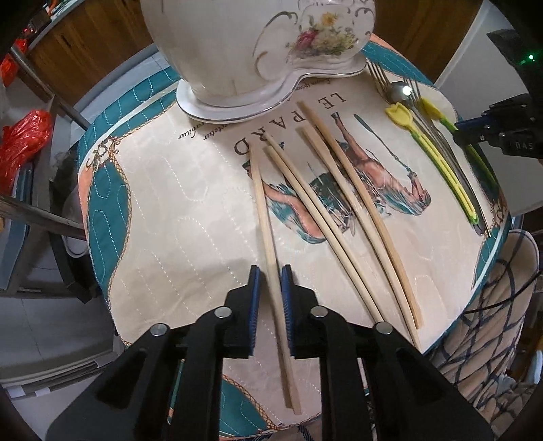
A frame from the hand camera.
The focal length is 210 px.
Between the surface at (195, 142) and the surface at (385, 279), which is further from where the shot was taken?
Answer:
The surface at (195, 142).
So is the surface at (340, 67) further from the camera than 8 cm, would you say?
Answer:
Yes.
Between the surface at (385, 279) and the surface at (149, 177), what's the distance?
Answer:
18.9 cm.
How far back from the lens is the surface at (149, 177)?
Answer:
14.4 cm.
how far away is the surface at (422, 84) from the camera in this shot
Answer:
16.3 cm.
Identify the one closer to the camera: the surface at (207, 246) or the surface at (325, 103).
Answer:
The surface at (207, 246).
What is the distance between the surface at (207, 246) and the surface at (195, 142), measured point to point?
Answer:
8.3 cm.
